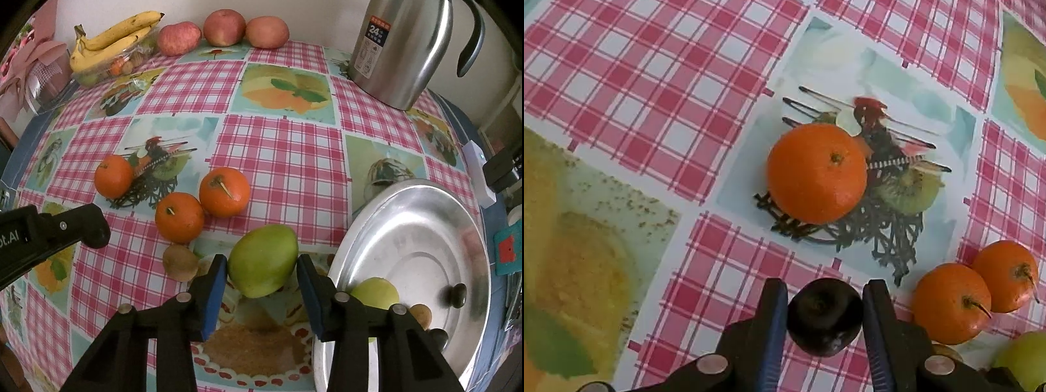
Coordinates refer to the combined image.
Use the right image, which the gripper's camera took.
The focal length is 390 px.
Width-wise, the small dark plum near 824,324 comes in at 26 mm.
